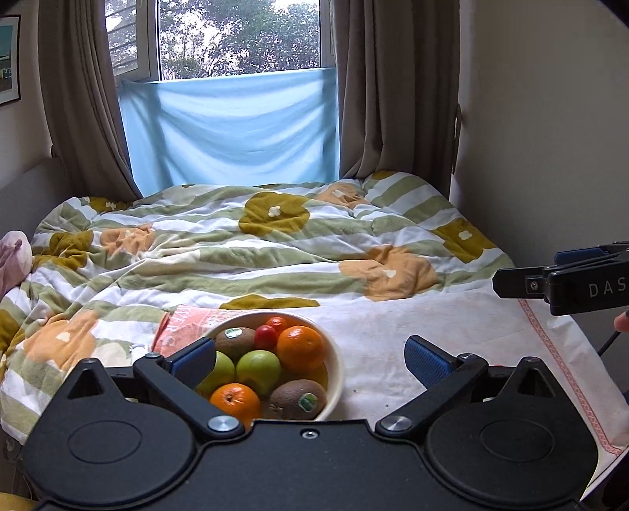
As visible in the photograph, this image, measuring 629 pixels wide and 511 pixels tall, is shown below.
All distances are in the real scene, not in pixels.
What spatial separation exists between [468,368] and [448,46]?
1580 millimetres

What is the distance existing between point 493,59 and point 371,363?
4.441 feet

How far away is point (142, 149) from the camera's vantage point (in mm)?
1317

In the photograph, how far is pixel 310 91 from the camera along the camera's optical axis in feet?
4.231

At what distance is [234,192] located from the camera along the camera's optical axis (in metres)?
1.145

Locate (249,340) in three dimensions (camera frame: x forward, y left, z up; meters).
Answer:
(0.360, 0.076, -0.085)

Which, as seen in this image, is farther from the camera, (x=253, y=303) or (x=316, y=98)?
(x=316, y=98)

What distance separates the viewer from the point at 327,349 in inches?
14.51

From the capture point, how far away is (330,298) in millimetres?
747

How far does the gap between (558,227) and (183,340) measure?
1.153 m

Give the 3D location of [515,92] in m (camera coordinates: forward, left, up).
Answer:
(0.785, -0.827, 0.727)

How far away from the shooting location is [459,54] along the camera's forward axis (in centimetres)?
100.5

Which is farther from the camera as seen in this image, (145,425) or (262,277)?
(262,277)

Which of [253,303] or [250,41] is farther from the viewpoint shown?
[250,41]

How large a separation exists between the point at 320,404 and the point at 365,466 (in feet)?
0.882

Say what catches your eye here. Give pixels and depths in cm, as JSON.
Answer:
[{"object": "bowl", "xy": [334, 377], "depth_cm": 33.4}, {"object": "small red tomato", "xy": [265, 336], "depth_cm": 35.1}, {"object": "pale cloth", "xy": [433, 326], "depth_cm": 42.6}, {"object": "flowered quilt", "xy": [236, 252], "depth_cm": 88.6}]

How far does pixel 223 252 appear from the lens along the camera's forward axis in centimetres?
88.0

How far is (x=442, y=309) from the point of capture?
456 mm
